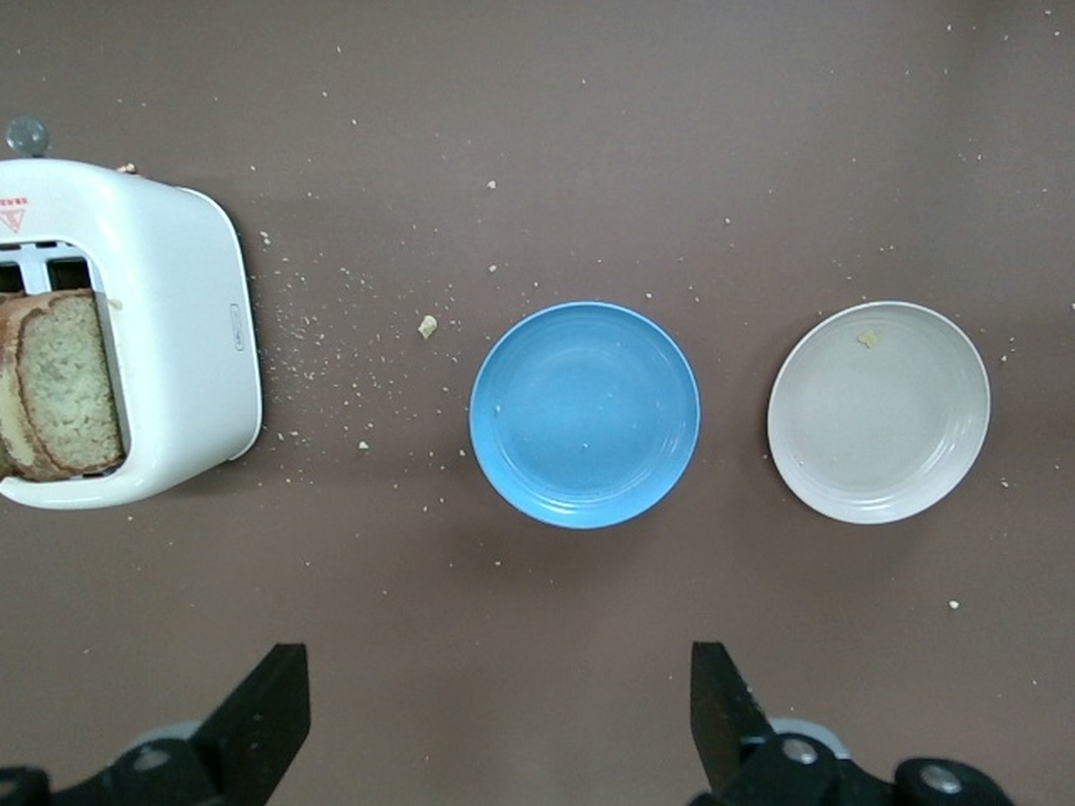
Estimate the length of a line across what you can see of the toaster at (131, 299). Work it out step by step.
True span: about 21.4 cm
Opposite edges: (131, 175), (131, 501)
Apparent span = 501 - 175 = 326 px
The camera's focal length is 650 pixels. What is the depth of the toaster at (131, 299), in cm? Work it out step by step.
Distance from the camera = focal length * true span / apparent span = 650 * 21.4 / 326 = 42.7 cm
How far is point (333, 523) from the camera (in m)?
0.60
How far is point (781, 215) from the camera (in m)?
0.56
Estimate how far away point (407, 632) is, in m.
0.62
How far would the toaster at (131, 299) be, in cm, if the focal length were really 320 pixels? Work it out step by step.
Distance from the camera = focal length * true span / apparent span = 320 * 21.4 / 326 = 21.0 cm
